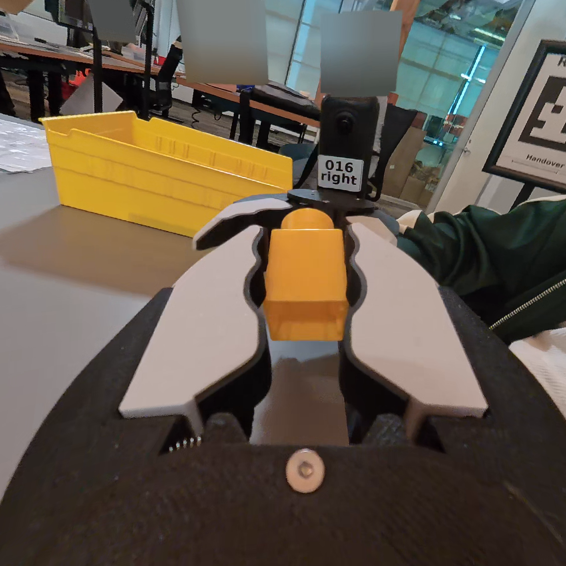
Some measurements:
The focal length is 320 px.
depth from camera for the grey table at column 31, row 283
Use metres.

It's about 0.300 m away.

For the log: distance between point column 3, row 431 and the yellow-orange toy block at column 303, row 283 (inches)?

Looks like 7.6 in.

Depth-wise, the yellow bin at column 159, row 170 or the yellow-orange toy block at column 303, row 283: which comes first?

The yellow-orange toy block is in front.

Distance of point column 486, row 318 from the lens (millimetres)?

382 mm from the camera.

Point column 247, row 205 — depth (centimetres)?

Roughly 21.5 cm.

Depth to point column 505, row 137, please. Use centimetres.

Estimated at 73.7 cm.

